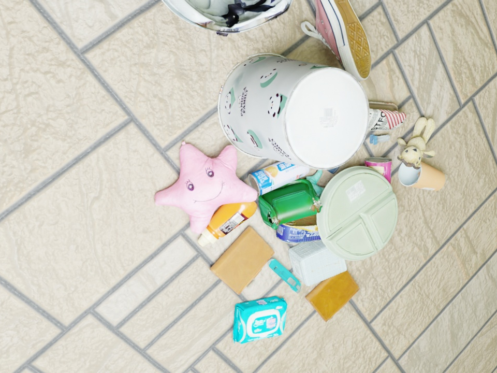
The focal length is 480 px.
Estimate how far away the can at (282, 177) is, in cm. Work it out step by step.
Edges: (255, 189), (307, 167)
Physical size ~ 12.7 cm
Apparent size = sqrt((307 - 255)**2 + (189 - 167)**2) = 56 px
Distance = focal length * physical size / apparent size = 480 * 12.7 / 56 = 108.9 cm
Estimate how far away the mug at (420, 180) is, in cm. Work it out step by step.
Edges: (398, 172), (445, 178)
Physical size ~ 12.9 cm
Apparent size = sqrt((445 - 398)**2 + (178 - 172)**2) = 47 px
Distance = focal length * physical size / apparent size = 480 * 12.9 / 47 = 131.7 cm
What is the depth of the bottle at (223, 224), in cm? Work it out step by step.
Edges: (198, 243), (254, 201)
Physical size ~ 15.0 cm
Apparent size = sqrt((254 - 198)**2 + (243 - 201)**2) = 70 px
Distance = focal length * physical size / apparent size = 480 * 15.0 / 70 = 102.9 cm
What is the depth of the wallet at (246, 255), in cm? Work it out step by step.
Edges: (263, 238), (223, 282)
Physical size ~ 13.5 cm
Apparent size = sqrt((263 - 223)**2 + (282 - 238)**2) = 59 px
Distance = focal length * physical size / apparent size = 480 * 13.5 / 59 = 109.8 cm
